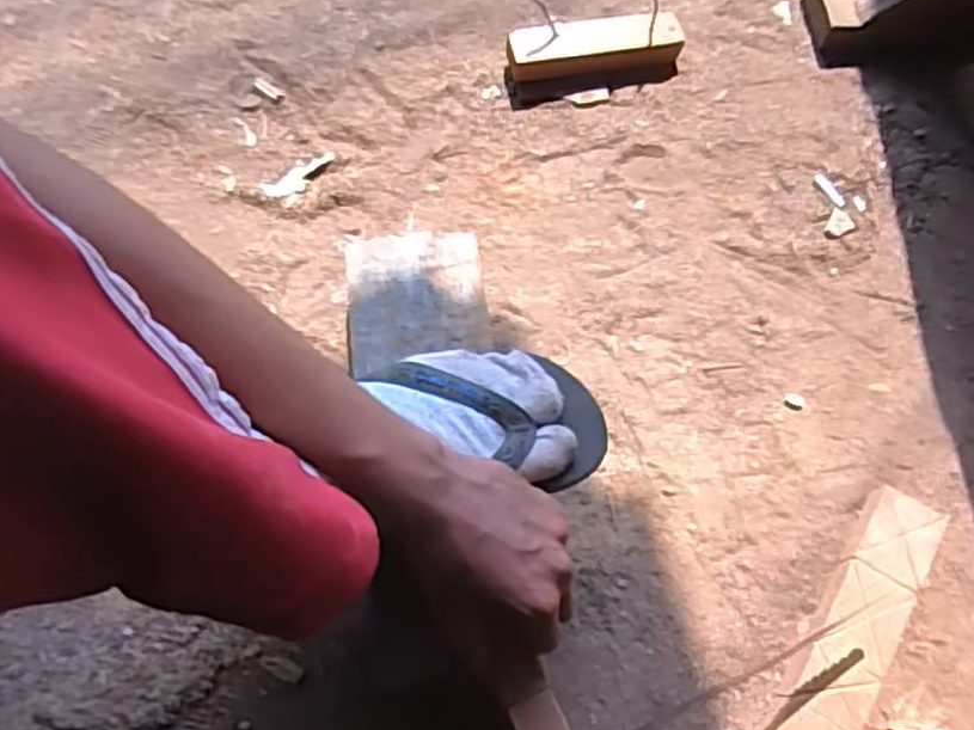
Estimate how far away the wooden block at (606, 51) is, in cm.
78.8
